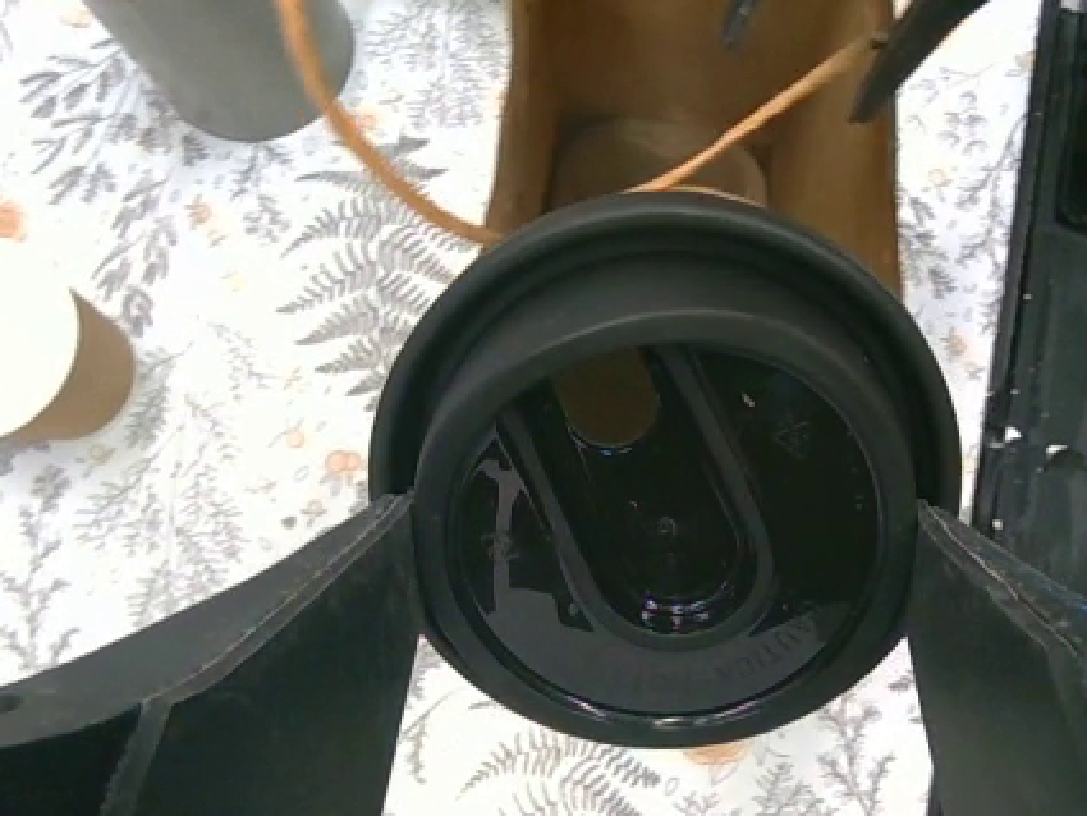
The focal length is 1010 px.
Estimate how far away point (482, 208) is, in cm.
53.1
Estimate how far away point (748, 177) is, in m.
0.496
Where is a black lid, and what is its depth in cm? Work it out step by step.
Pixel: (671, 459)
Opposite edges: (570, 210), (769, 730)
Size in the image = sqrt((769 - 570)^2 + (730 - 210)^2) = 557 px
Real size ≈ 8.3 cm
Distance from the camera = focal length * real size / size in the image = 1010 * 8.3 / 557 = 15.1 cm
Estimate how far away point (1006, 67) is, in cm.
57.0
